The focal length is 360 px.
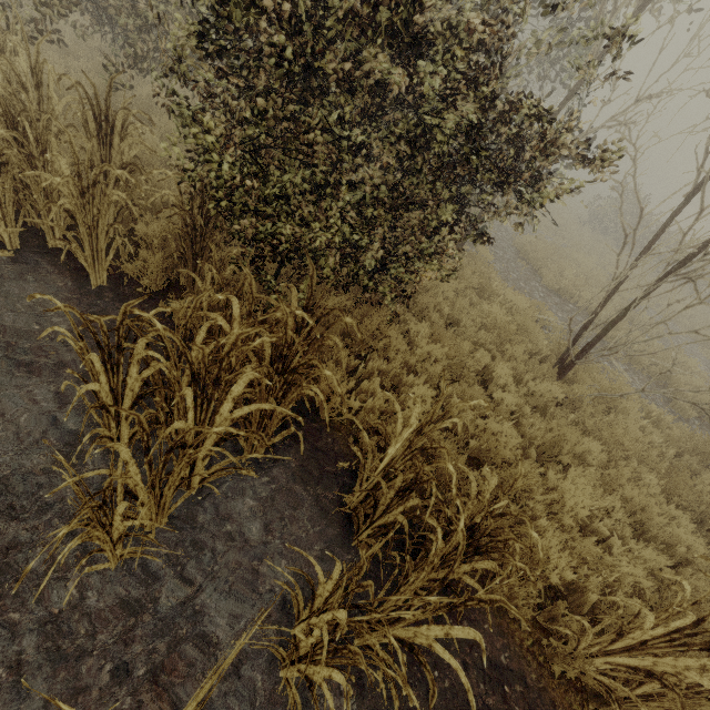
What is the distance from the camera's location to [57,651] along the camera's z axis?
2217mm

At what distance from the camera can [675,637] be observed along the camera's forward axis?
8.43 feet

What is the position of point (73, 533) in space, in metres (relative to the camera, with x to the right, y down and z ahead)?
(-2.09, 1.32, 2.64)

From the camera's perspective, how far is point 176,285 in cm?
481

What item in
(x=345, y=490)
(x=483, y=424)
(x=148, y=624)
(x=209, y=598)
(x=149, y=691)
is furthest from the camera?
(x=483, y=424)

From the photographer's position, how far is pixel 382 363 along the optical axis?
5004mm

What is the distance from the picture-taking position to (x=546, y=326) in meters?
9.31

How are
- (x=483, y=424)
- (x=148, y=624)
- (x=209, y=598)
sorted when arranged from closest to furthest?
(x=148, y=624) < (x=209, y=598) < (x=483, y=424)

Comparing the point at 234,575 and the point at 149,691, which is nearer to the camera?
the point at 149,691

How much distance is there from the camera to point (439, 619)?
3.20 metres

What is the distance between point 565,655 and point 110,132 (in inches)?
285

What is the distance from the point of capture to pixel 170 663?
2.36 metres

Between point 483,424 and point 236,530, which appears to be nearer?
point 236,530

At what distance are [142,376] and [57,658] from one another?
179 cm

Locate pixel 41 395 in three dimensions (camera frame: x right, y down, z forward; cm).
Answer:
(-283, 37, 321)

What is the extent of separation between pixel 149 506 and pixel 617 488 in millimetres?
5702

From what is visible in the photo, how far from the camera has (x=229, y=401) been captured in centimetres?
224

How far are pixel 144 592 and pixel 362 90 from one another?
4363mm

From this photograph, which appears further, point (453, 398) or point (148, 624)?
point (453, 398)

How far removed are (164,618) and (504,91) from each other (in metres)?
7.10

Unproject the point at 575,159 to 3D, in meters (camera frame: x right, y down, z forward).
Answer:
(2.67, -2.37, 4.30)

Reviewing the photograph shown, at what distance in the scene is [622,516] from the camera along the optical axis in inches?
195

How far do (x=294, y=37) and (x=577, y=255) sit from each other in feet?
53.2
